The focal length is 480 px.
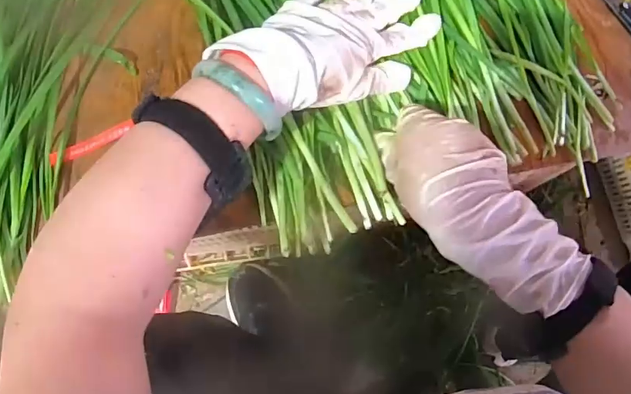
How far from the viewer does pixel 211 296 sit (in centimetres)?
72.3

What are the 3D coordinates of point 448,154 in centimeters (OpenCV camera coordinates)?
(8.4, -2.8, 29.2)

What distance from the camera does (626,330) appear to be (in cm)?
22.6

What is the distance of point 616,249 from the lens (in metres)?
0.773

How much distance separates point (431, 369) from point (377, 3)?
1.811ft

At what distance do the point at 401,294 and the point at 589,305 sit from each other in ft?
1.520

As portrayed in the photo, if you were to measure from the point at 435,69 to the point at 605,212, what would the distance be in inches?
24.30

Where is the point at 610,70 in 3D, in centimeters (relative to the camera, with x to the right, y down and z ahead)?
(30.1, -13.4, 40.8)

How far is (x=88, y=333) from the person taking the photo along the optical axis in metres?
0.193

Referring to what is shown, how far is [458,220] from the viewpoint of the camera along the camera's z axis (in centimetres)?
27.1

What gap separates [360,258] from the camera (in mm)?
701

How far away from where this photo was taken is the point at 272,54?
27.6cm

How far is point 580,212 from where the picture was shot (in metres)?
0.768

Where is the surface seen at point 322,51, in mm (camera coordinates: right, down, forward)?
(4, -96, 305)

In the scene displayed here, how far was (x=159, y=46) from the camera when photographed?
0.396 m
